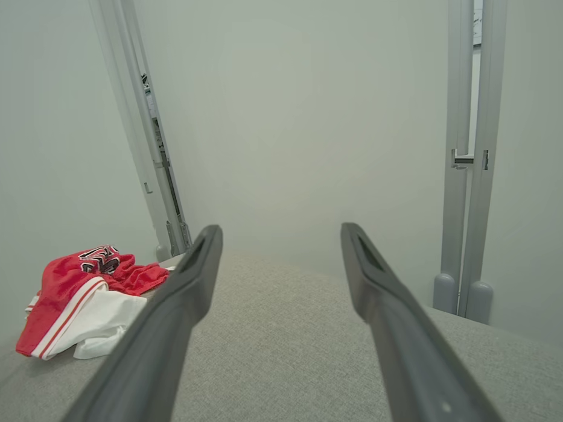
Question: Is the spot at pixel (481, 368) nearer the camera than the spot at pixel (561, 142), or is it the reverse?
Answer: The spot at pixel (481, 368)

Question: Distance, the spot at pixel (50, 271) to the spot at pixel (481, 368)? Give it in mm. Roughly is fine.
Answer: 523 millimetres

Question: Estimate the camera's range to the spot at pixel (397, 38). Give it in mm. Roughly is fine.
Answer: 560 millimetres

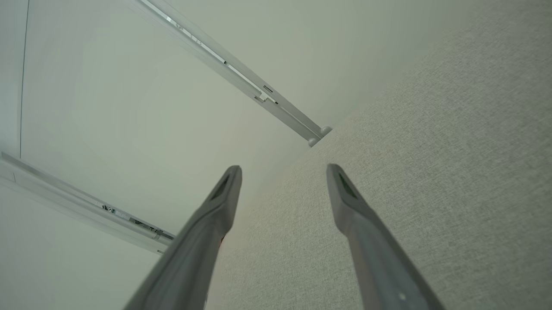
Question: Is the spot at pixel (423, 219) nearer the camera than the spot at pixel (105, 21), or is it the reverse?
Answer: The spot at pixel (423, 219)

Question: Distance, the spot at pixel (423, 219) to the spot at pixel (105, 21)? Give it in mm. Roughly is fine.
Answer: 956 millimetres

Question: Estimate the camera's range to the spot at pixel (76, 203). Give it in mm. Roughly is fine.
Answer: 1059 millimetres

